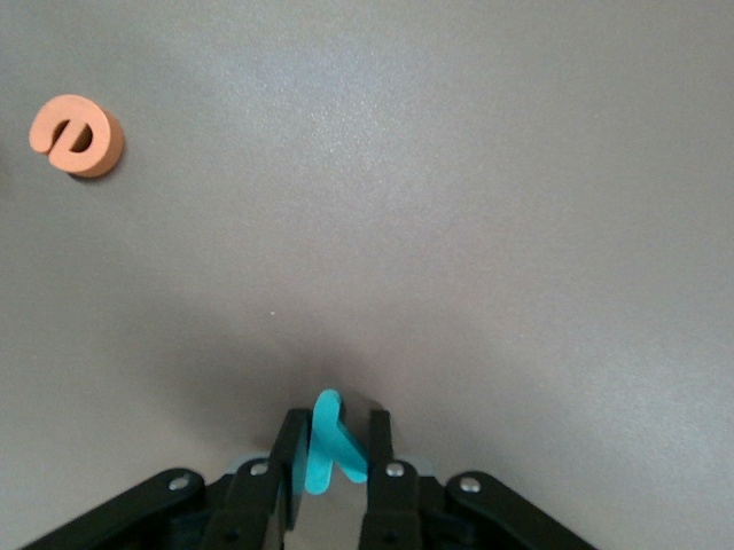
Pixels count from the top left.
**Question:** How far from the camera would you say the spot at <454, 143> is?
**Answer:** About 154 mm

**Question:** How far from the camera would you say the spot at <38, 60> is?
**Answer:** About 150 mm

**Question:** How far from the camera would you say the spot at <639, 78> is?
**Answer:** About 153 mm

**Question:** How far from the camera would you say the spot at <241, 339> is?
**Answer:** About 156 mm

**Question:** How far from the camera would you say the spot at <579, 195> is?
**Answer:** About 155 mm

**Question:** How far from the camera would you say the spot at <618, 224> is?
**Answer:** About 156 mm

